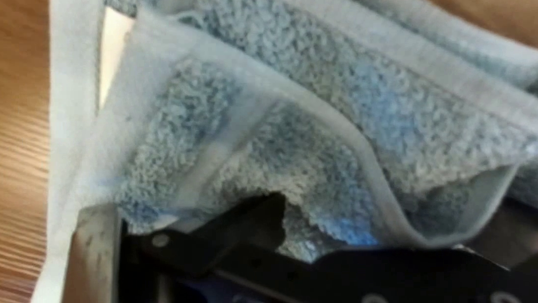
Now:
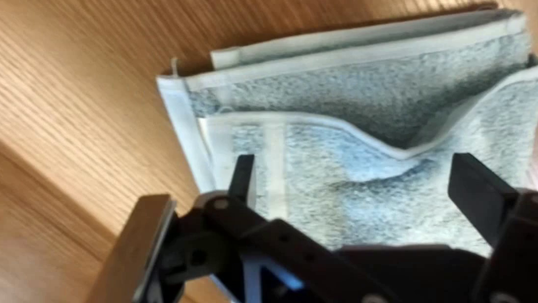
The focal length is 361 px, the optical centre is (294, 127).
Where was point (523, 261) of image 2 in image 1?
on the gripper
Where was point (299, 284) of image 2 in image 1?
on the gripper
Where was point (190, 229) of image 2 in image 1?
on the gripper
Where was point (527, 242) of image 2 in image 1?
on the gripper
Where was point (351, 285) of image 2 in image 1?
on the gripper
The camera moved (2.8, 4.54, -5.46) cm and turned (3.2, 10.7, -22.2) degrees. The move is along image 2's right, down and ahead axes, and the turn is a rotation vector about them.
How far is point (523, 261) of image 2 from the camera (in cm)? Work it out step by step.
Same point in image 1: it moves with the camera, so can't triangulate
Estimated depth ≈ 8.1 cm
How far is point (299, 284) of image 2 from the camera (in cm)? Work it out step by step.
Same point in image 1: it moves with the camera, so can't triangulate
Estimated depth ≈ 7.7 cm
